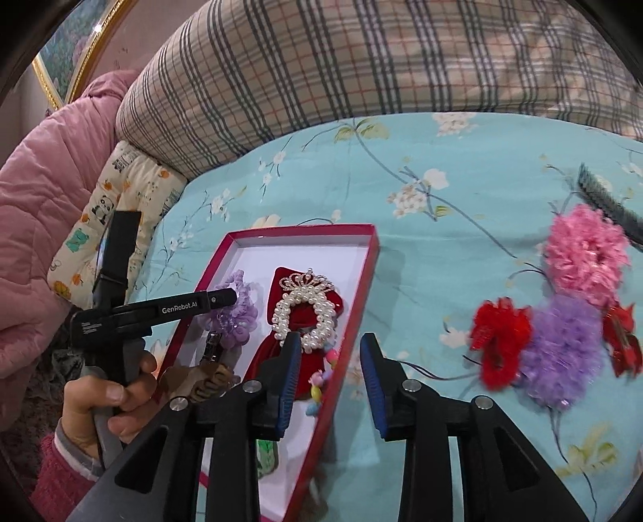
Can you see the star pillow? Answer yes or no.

No.

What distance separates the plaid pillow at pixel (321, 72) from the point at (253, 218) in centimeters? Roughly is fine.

24 centimeters.

